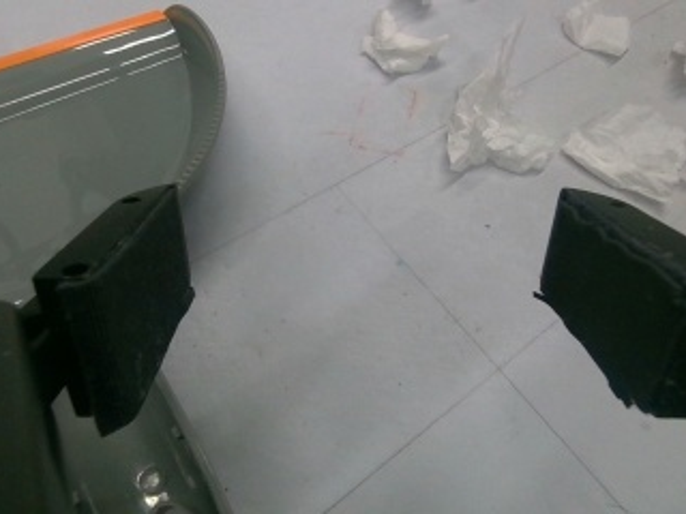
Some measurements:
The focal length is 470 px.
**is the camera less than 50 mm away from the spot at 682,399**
no

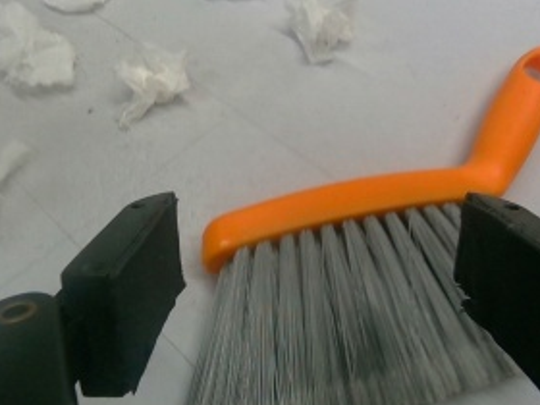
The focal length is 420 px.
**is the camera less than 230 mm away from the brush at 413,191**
yes

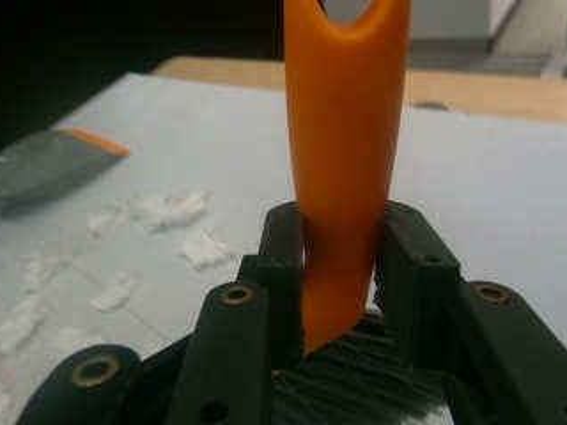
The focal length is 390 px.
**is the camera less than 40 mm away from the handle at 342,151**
no

